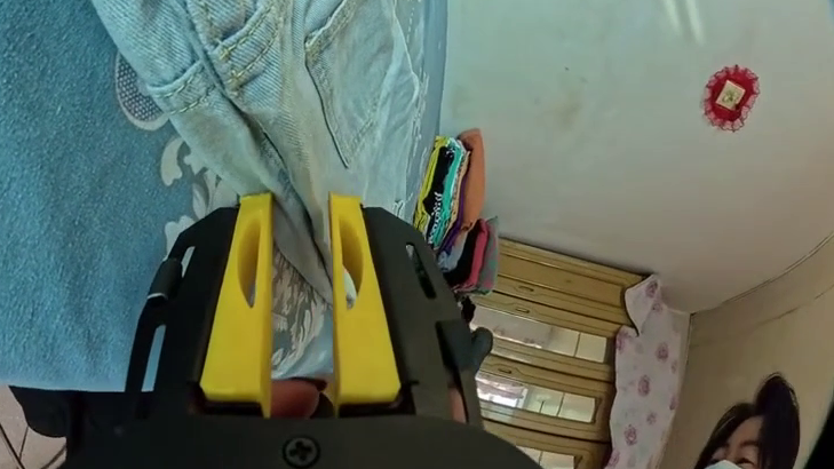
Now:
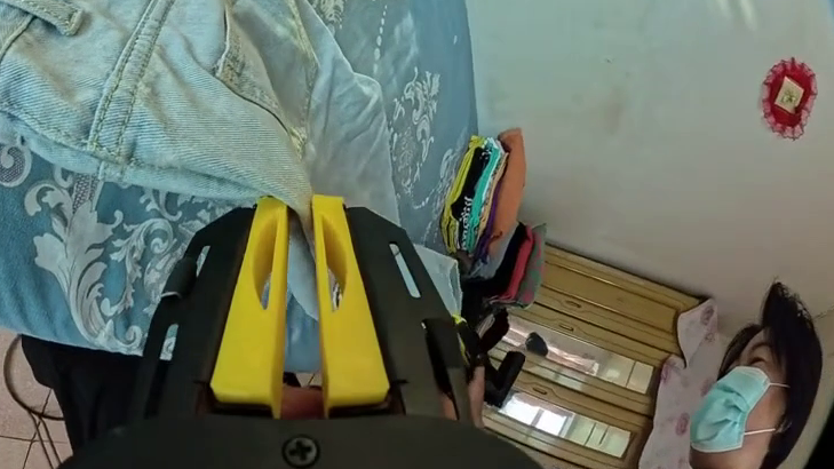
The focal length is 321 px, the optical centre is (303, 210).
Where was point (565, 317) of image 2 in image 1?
[519, 300]
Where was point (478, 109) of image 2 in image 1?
[442, 111]
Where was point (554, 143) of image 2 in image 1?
[510, 142]
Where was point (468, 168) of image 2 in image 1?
[435, 166]
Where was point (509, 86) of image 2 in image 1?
[475, 90]
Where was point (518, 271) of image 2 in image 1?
[477, 261]
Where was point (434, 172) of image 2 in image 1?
[417, 168]
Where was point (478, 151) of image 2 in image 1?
[443, 150]
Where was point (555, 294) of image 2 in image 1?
[507, 280]
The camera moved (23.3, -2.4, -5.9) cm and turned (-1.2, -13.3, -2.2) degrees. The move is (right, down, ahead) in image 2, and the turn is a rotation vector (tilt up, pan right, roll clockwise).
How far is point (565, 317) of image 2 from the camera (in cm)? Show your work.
Same point in image 1: (519, 300)
Lens distortion: too large to triangulate
Estimated depth ≈ 182.3 cm
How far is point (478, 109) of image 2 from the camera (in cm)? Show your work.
Same point in image 1: (442, 111)
Lens distortion: too large to triangulate
Estimated depth ≈ 136.9 cm
